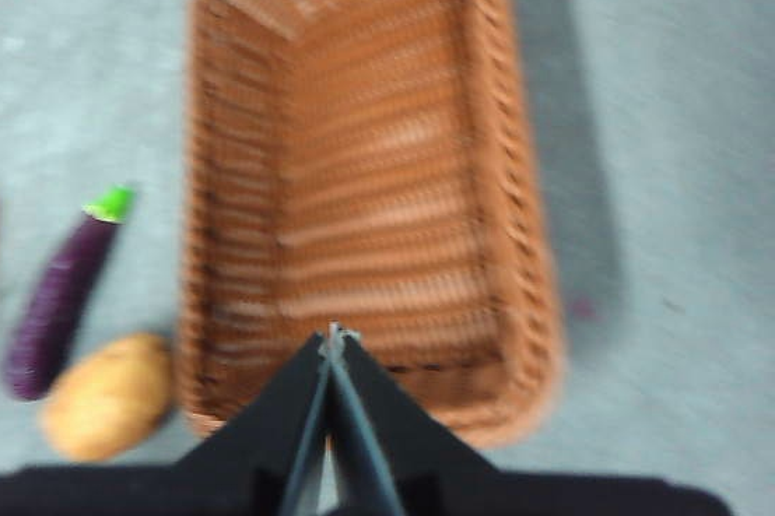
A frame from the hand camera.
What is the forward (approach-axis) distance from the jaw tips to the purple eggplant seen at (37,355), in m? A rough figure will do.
Approx. 0.25 m.
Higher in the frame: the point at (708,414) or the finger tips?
In the frame, the finger tips appear higher than the point at (708,414).
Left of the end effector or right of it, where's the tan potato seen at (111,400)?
Pretty sure it's left.
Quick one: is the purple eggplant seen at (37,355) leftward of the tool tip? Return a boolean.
true
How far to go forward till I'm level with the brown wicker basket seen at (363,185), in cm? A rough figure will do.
About 22 cm, forward only.
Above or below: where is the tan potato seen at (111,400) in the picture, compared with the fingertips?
The tan potato seen at (111,400) appears below the fingertips in the picture.
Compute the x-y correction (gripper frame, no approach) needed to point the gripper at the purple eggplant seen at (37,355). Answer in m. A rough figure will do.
To center the purple eggplant seen at (37,355) on the tool axis, the gripper moves 0.20 m to the left and 0.17 m down.
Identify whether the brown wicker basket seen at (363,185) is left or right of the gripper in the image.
Right.
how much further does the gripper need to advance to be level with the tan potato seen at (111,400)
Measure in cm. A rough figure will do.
18 cm along the approach axis.
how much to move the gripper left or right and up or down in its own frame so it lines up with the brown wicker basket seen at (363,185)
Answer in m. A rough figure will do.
Go 0.01 m to the right and 0.03 m down.
